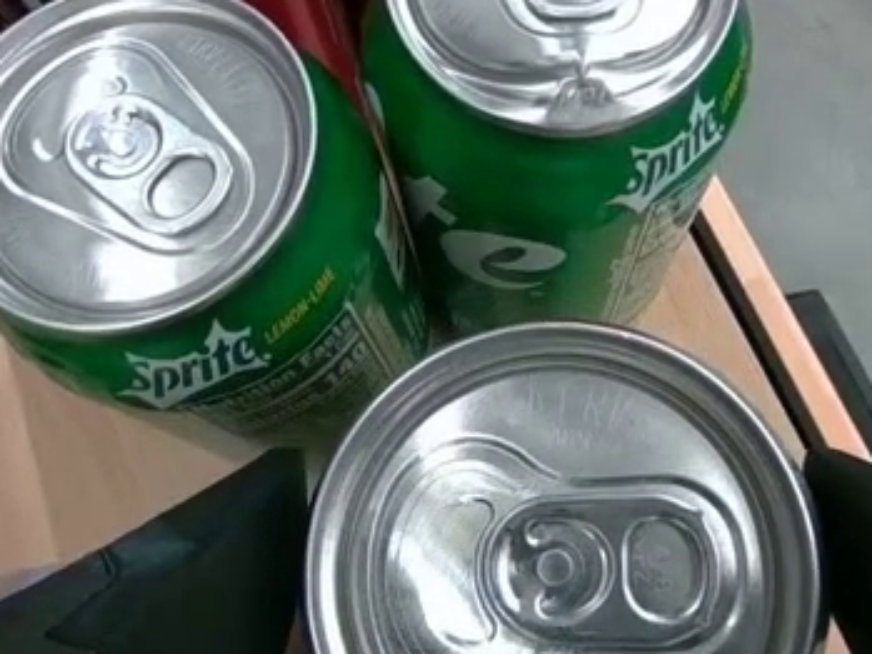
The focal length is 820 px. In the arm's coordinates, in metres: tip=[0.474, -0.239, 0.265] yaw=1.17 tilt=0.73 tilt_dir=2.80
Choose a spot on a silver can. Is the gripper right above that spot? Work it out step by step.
Silver can: at (563, 565)
Spot straight below the gripper: (578, 492)
Error right in the picture ≈ -0.003 m
Error up in the picture ≈ -0.012 m
Picture right, in the arm's axes = (cos(yaw), sin(yaw)) = (cos(1.17), sin(1.17)) = (0.390, 0.921)
Picture up, in the arm's axes = (-sin(yaw), cos(yaw)) = (-0.921, 0.390)
Move = error right · picture right + error up · picture up = -0.003 · (0.390, 0.921) + (-0.012) · (-0.921, 0.390) = (0.010, -0.007) m
New position = tip + move = (0.474, -0.239) + (0.010, -0.007) = (0.484, -0.246) m
Length of the move = √(0.010² + (-0.007)²) = 0.012 m
Lined up (within 0.02 m)? 0.012 < 0.02, so yes
